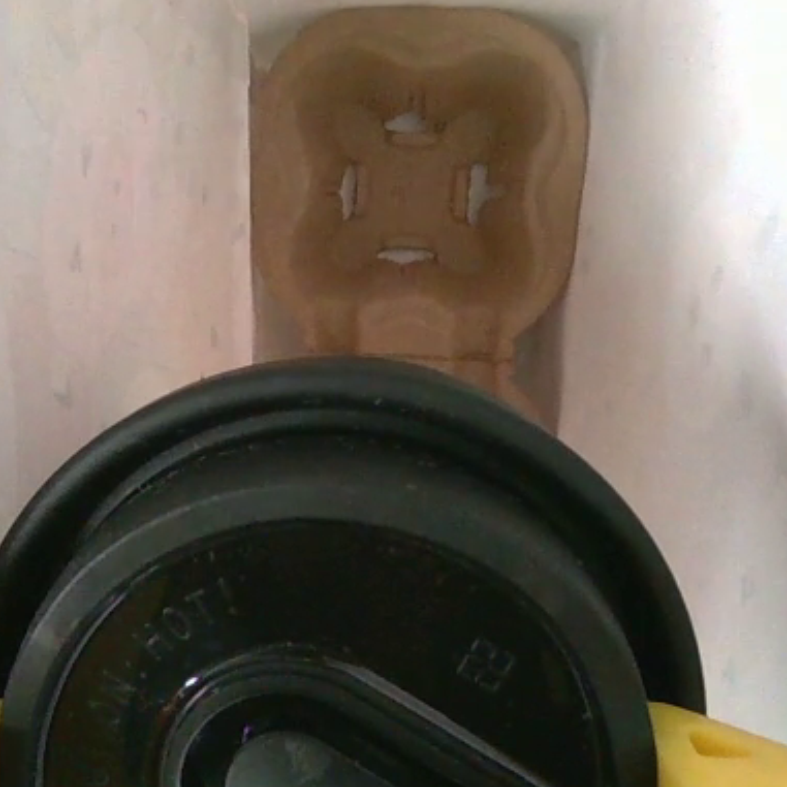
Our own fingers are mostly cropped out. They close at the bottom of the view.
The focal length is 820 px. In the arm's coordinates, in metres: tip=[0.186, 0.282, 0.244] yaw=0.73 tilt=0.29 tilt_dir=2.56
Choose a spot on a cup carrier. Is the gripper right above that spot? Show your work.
Cup carrier: pixel (418, 180)
Where the gripper would land: (324, 753)
Error right in the picture ≈ 0.020 m
Error up in the picture ≈ 0.096 m
Picture right, in the arm's axes = (cos(yaw), sin(yaw)) = (cos(0.73), sin(0.73)) = (0.745, 0.667)
Picture up, in the arm's axes = (-sin(yaw), cos(yaw)) = (-0.667, 0.745)
Move = error right · picture right + error up · picture up = 0.020 · (0.745, 0.667) + 0.096 · (-0.667, 0.745) = (-0.049, 0.085) m
Target = tip + move = (0.186, 0.282) + (-0.049, 0.085) = (0.137, 0.367) m
Distance to move = √((-0.049)² + 0.085²) = 0.098 m
Lined up (within 0.02 m)? 0.098 ≥ 0.02, so no
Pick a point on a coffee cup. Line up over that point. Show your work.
Coffee cup: pixel (329, 645)
Where the gripper would land: (324, 753)
Error right in the picture ≈ 0.002 m
Error up in the picture ≈ 0.019 m
Picture right, in the arm's axes = (cos(yaw), sin(yaw)) = (cos(0.73), sin(0.73)) = (0.745, 0.667)
Picture up, in the arm's axes = (-sin(yaw), cos(yaw)) = (-0.667, 0.745)
Move = error right · picture right + error up · picture up = 0.002 · (0.745, 0.667) + 0.019 · (-0.667, 0.745) = (-0.011, 0.015) m
Target = tip + move = (0.186, 0.282) + (-0.011, 0.015) = (0.175, 0.297) m
Distance to move = √((-0.011)² + 0.015²) = 0.019 m
Lined up to begin with (within 0.02 m)? 0.019 < 0.02, so yes
